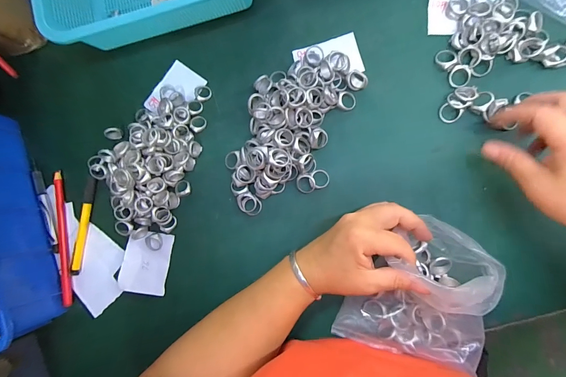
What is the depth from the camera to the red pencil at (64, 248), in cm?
37.9
